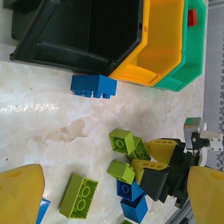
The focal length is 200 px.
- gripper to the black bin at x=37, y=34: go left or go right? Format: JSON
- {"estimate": "left"}
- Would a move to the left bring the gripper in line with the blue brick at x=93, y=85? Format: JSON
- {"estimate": true}
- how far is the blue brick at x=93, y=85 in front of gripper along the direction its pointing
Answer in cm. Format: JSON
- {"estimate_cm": 14.7}
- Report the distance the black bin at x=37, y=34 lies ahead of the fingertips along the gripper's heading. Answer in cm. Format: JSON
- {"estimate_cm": 9.5}
